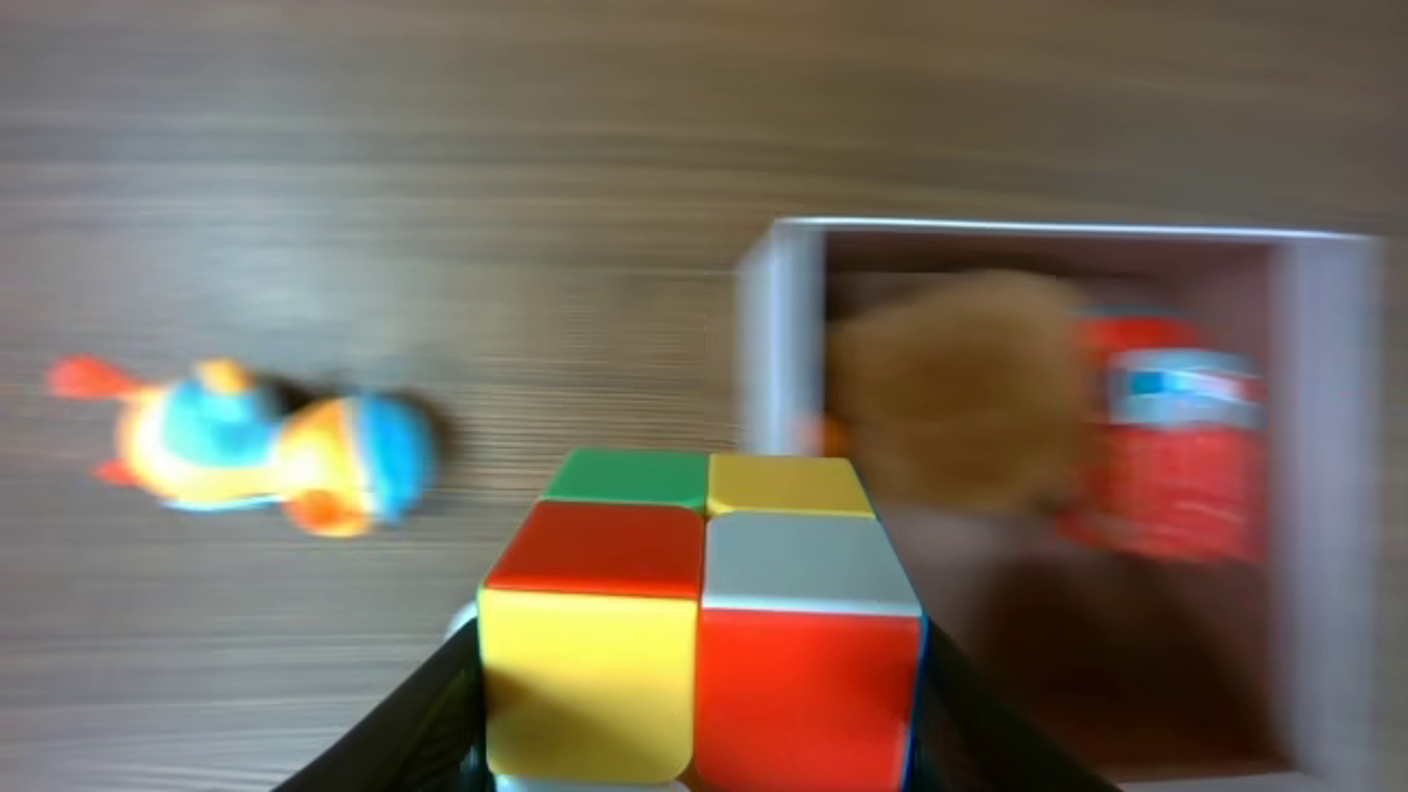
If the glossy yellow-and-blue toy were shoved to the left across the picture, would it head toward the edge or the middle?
the edge
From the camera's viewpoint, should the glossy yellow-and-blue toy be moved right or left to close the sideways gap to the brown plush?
right
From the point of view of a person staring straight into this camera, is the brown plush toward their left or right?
left
